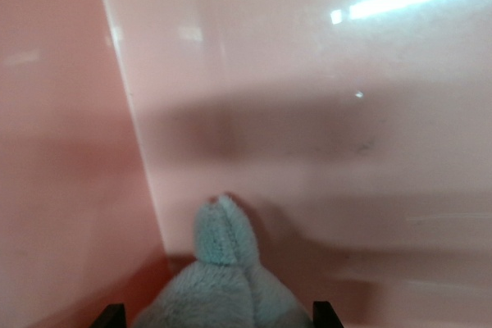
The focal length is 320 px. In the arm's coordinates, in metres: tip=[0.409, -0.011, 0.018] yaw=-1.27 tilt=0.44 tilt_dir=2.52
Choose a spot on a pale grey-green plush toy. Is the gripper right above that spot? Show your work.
Pale grey-green plush toy: pixel (222, 322)
Where the gripper would land: (237, 278)
Error right in the picture ≈ 0.013 m (measured parallel to the ground, though from here the point appears left of the landing spot)
Error up in the picture ≈ 0.018 m (measured parallel to the ground, though from here the point appears below the landing spot)
Picture right, in the arm's axes = (cos(yaw), sin(yaw)) = (cos(-1.27), sin(-1.27)) = (0.296, -0.955)
Picture up, in the arm's axes = (-sin(yaw), cos(yaw)) = (0.955, 0.296)
Move = error right * picture right + error up * picture up = 0.013 * (0.296, -0.955) + 0.018 * (0.955, 0.296) = (0.021, -0.007) m
New position = tip + move = (0.409, -0.011) + (0.021, -0.007) = (0.430, -0.018) m
Distance to move = sqrt(0.021^2 + (-0.007)^2) = 0.022 m
Lined up (within 0.02 m)? 0.022 >= 0.02, so no
